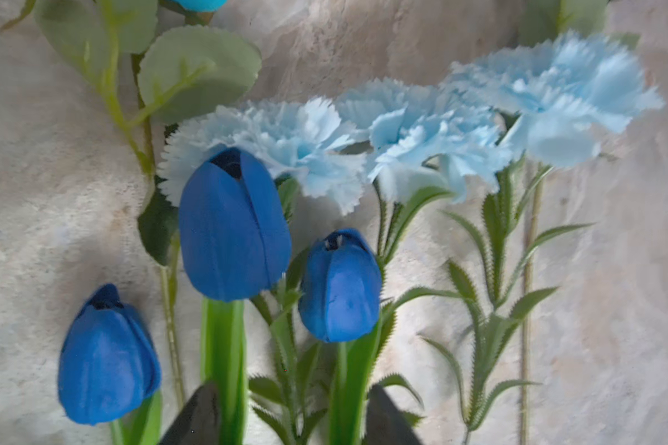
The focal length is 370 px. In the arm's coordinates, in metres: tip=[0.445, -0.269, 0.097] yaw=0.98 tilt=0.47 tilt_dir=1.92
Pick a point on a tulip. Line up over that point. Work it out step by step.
Tulip: at (108, 366)
Going straight down, the gripper lands at: (255, 303)
Error right in the picture ≈ -0.053 m
Error up in the picture ≈ -0.014 m
Picture right, in the arm's axes = (cos(yaw), sin(yaw)) = (cos(0.98), sin(0.98)) = (0.557, 0.830)
Picture up, in the arm's axes = (-sin(yaw), cos(yaw)) = (-0.830, 0.557)
Move = error right × picture right + error up × picture up = -0.053 × (0.557, 0.830) + (-0.014) × (-0.830, 0.557) = (-0.018, -0.052) m
New position = tip + move = (0.445, -0.269) + (-0.018, -0.052) = (0.427, -0.321) m
Distance to move = √((-0.018)² + (-0.052)²) = 0.055 m
Lined up before moving (within 0.02 m)? 0.055 ≥ 0.02, so no
